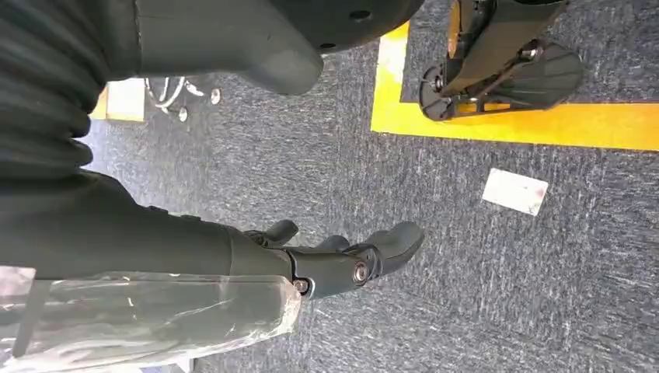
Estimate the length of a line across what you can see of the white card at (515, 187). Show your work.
Physical span ≈ 5.3 cm
Endpoints: (510, 207), (520, 174)
Apparent span = √((520 − 510)² + (207 − 174)²) = 34 px
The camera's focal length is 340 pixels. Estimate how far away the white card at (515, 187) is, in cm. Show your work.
Depth = focal length × physical span / apparent span = 340 × 5.3 / 34 = 53.0 cm
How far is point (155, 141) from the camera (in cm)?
125.9
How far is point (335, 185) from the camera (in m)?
0.748
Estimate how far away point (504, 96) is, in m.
0.507
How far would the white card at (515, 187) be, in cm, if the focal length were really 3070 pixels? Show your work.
Depth = focal length × physical span / apparent span = 3070 × 5.3 / 34 = 478.6 cm
